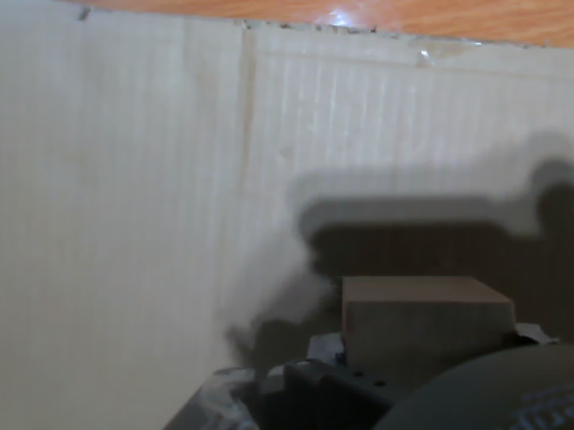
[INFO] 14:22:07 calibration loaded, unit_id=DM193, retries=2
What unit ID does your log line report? DM193
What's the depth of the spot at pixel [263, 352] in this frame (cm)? 28.1
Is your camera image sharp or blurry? The image is rather soft and blurry.
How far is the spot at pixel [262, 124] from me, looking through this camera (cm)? 27.0
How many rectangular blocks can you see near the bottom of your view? I can see one block.
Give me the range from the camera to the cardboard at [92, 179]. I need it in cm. 27.8
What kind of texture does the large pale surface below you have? Faint parallel ridges
